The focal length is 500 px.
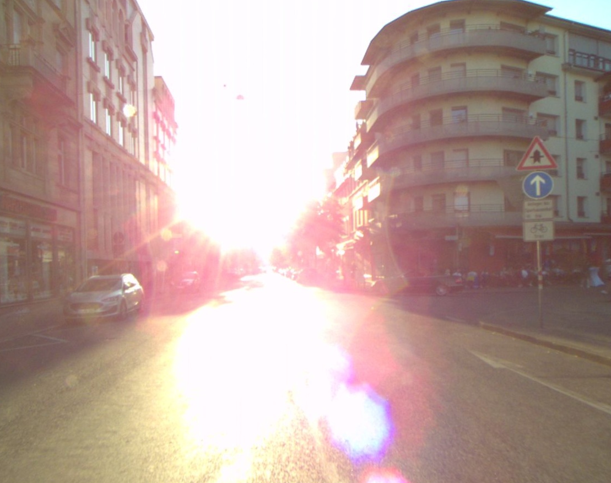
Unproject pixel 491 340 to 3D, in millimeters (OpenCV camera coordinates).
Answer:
(4047, 2200, 11257)

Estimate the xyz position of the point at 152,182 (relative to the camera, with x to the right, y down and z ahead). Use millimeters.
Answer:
(-12243, -4587, 39287)

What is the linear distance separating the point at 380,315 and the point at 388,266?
26209mm

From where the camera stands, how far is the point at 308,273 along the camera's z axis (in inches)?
2158

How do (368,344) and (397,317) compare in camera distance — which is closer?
(368,344)

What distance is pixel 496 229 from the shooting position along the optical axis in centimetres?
3339

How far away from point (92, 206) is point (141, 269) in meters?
10.4

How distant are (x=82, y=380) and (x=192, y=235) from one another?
52.6m

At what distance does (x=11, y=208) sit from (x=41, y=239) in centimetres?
281

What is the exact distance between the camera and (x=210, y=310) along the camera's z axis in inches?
742

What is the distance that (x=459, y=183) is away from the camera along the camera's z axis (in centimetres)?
3372

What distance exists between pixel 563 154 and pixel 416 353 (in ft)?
108

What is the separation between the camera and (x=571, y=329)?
11.9 meters

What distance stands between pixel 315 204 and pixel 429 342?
41.9 meters

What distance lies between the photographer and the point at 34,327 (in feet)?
48.4

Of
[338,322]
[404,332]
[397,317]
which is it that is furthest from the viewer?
[397,317]

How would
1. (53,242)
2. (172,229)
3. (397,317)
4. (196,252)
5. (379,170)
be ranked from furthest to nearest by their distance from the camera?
1. (196,252)
2. (172,229)
3. (379,170)
4. (53,242)
5. (397,317)

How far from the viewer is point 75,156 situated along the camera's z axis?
77.2 feet

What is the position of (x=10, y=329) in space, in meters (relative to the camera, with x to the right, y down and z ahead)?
(-8.77, 2.62, 14.09)

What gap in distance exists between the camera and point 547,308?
756 inches

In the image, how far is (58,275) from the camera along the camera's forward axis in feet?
68.7

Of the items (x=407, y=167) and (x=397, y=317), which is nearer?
(x=397, y=317)

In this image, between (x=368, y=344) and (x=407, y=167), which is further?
(x=407, y=167)
